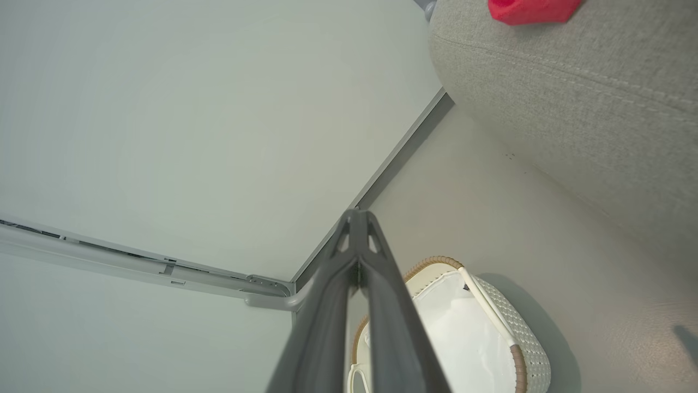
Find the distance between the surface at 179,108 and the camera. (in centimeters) 58.1 cm or so.
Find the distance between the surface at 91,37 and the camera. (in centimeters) 46.1 cm or so.
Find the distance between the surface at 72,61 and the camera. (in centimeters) 47.3 cm or so.
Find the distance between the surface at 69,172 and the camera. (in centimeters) 58.7 cm or so.
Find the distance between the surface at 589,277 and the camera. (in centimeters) 37.1 cm or so.
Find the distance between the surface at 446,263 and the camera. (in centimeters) 40.7 cm or so.
